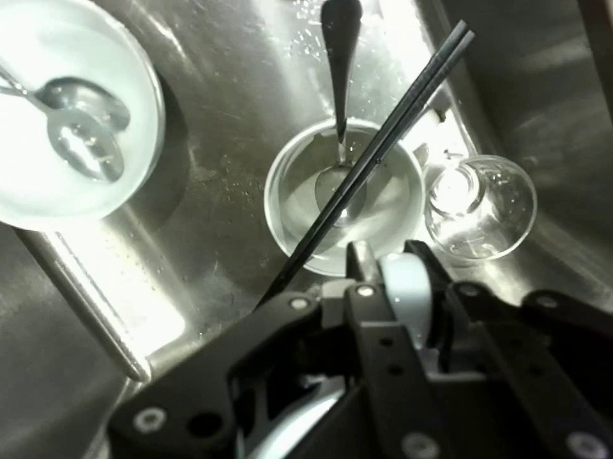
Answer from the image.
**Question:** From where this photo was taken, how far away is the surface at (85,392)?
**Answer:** Approximately 38.3 centimeters.

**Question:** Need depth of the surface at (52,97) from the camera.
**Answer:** Approximately 33.8 centimeters.

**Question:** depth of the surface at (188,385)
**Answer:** Approximately 9.0 centimeters.

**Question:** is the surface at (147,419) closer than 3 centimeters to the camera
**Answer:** Nope.

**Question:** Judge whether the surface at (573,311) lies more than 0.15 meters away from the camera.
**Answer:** Nope.

